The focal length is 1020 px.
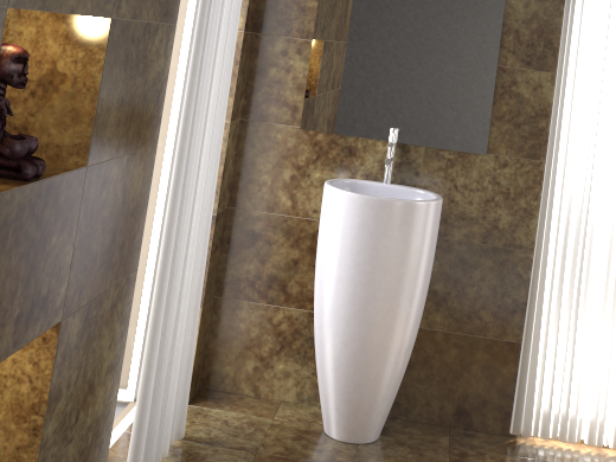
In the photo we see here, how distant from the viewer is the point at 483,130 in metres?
4.18

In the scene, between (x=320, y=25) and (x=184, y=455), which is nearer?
(x=184, y=455)

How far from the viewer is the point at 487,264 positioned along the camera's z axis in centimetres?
427

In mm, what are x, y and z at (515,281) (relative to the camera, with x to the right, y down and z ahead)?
(831, 200, 4267)

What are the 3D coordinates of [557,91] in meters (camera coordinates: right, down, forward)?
(1.00, -0.53, 4.08)

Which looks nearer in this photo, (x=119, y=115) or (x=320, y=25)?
(x=119, y=115)

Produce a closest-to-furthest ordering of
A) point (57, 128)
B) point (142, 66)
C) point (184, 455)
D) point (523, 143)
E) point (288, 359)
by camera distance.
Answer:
point (57, 128) → point (142, 66) → point (184, 455) → point (523, 143) → point (288, 359)

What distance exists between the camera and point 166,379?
360 centimetres

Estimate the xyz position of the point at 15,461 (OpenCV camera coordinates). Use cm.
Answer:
(-66, 50, 269)

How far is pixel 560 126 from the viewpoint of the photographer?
13.4 feet

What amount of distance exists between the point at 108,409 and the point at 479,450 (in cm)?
159

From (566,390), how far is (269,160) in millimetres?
1471

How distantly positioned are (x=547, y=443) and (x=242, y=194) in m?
1.54

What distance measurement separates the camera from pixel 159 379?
11.3 ft

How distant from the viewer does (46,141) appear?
257 cm

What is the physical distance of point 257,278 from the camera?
4.41 meters

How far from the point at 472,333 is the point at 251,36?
1482mm

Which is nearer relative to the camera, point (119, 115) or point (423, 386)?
point (119, 115)

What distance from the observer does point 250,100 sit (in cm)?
430

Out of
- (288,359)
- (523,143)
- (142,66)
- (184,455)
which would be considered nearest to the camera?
(142,66)

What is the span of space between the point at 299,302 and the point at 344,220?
61 centimetres

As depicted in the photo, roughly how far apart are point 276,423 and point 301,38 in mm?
1459

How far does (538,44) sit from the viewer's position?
4099mm
